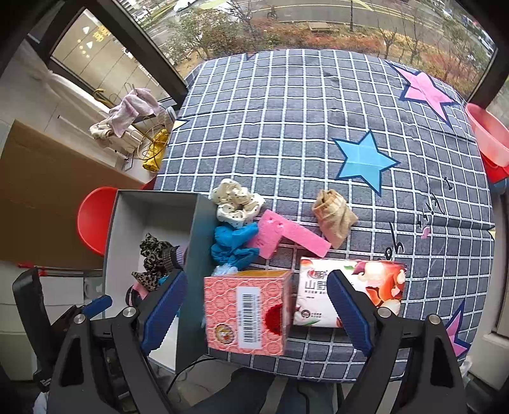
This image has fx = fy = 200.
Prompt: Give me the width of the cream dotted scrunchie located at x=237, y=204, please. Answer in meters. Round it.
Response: 0.08 m

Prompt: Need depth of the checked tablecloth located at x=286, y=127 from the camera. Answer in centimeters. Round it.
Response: 35 cm

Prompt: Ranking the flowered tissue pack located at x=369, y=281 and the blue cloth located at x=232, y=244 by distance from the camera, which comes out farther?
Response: The blue cloth

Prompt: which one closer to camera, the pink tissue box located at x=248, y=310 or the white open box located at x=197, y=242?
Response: The pink tissue box

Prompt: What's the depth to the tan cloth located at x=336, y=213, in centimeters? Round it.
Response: 25 cm

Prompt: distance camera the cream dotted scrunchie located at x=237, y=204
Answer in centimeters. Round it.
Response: 32 cm

